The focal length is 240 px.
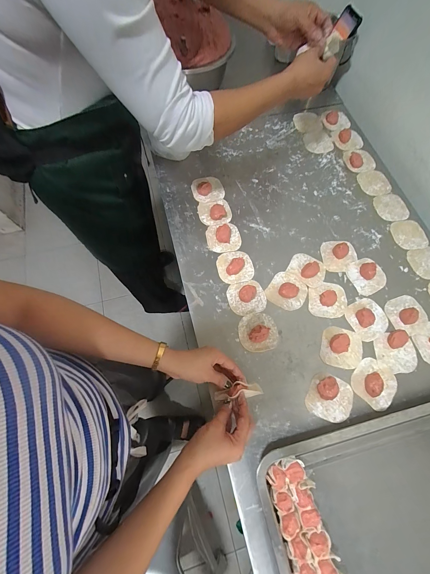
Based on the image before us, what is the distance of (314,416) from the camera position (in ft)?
1.45

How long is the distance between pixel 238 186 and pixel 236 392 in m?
0.48

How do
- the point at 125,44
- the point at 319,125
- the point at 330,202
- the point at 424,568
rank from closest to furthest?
1. the point at 125,44
2. the point at 424,568
3. the point at 330,202
4. the point at 319,125

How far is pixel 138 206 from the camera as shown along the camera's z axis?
65.3cm

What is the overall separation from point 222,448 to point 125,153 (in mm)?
605

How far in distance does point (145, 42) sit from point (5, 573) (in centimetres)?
50.9

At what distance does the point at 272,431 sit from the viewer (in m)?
0.43

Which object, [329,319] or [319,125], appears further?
[319,125]

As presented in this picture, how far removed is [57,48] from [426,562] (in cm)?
94.2

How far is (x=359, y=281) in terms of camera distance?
1.764ft

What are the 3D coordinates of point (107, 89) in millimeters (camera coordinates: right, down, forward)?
(-171, -312, 387)

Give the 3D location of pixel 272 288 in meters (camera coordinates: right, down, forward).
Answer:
(0.125, 0.004, 0.527)

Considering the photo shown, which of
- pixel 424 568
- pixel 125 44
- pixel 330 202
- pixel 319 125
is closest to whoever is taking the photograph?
pixel 125 44

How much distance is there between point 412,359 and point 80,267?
1.68 metres

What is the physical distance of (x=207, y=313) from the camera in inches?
19.99

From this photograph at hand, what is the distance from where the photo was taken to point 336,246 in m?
0.56

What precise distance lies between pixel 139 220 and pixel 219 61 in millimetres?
440

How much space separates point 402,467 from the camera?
0.43m

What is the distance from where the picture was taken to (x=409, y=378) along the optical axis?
47.5 cm

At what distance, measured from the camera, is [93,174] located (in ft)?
1.74

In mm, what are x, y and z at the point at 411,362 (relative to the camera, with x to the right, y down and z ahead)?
(386, 147, 479)

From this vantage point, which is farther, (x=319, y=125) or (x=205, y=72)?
(x=319, y=125)
